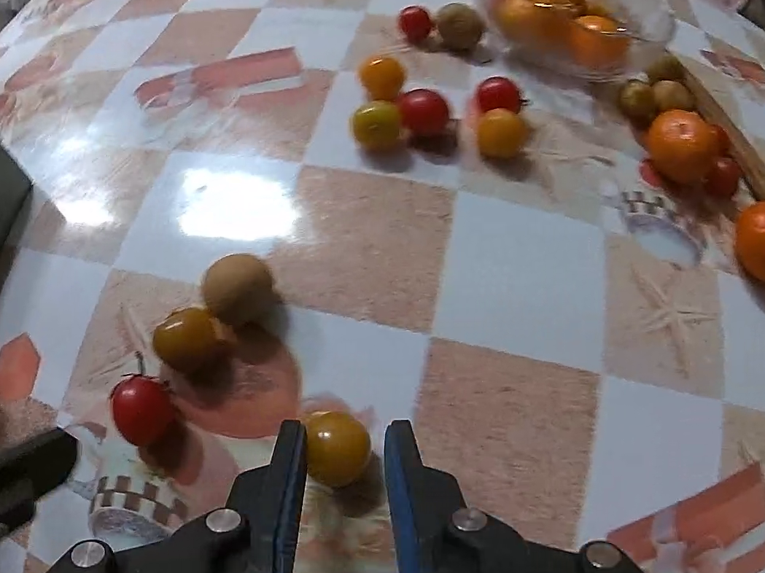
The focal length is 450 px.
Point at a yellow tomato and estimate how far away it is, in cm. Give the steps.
Location: (336, 446)
Endpoints: (333, 410), (343, 488)
Size in the image = sqrt((343 - 333)^2 + (488 - 410)^2) = 79 px
Physical size: about 2.3 cm
Depth = focal length * physical size / size in the image = 450 * 2.3 / 79 = 13.1 cm
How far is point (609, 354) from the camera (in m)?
0.145
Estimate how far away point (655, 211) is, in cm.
16.5
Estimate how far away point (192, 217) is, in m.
0.176
